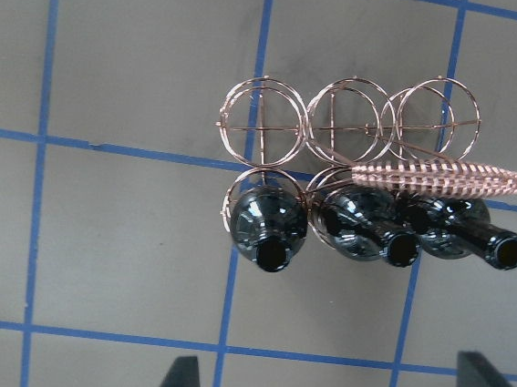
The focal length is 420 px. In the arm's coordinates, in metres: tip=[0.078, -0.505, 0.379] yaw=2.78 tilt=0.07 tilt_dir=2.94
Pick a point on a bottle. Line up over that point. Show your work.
Bottle: pixel (270, 208)
Where the gripper would land: (283, 228)
Gap right in the image: about -0.018 m
Gap up in the image: about 0.041 m
Image right, in the arm's axes = (cos(yaw), sin(yaw)) = (cos(2.78), sin(2.78)) = (-0.935, 0.354)
Image up, in the arm's axes = (-sin(yaw), cos(yaw)) = (-0.354, -0.935)
Move = gap right * image right + gap up * image up = -0.018 * (-0.935, 0.354) + 0.041 * (-0.354, -0.935) = (0.002, -0.045) m
Target = tip + move = (0.078, -0.505) + (0.002, -0.045) = (0.080, -0.550) m
Distance to move = sqrt(0.002^2 + (-0.045)^2) = 0.045 m
Already lined up (within 0.02 m)? 0.045 >= 0.02, so no
